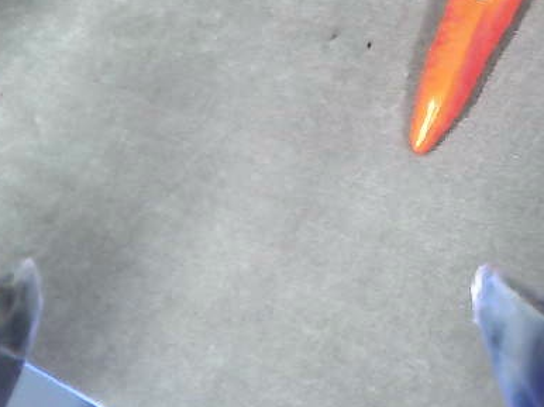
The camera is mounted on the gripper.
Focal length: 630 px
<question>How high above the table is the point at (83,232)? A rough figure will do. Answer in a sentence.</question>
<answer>It's 0 centimeters up.</answer>
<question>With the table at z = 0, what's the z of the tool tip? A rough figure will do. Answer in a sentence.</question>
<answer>The tips are 20 centimeters up.</answer>
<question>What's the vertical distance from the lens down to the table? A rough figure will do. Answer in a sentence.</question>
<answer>It's 33 centimeters up.</answer>
